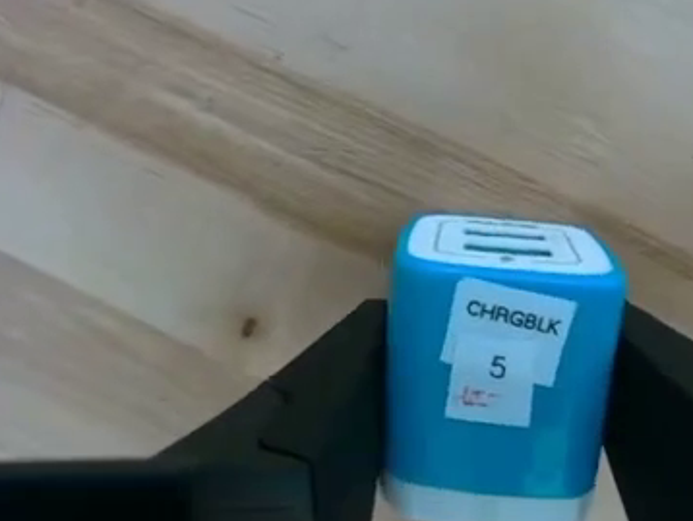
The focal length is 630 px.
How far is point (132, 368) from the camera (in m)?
0.127
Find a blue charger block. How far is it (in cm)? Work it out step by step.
Location: (510, 287)
Edges: (387, 363), (608, 386)
Size in pixels = √((608 - 387)² + (386 - 363)²) = 222 px
Physical size ≈ 3.1 cm
Distance from the camera = focal length × physical size / size in pixels = 630 × 3.1 / 222 = 8.8 cm
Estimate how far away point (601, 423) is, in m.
0.090
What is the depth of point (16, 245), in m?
0.123
